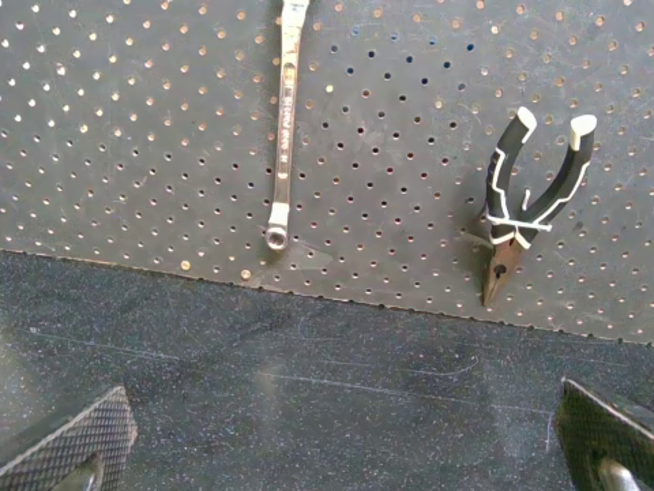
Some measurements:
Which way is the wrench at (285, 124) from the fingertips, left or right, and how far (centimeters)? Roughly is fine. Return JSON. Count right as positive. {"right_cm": -5}
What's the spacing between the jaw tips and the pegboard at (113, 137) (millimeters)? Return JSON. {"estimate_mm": 314}
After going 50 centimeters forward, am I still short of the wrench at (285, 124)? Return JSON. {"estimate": false}
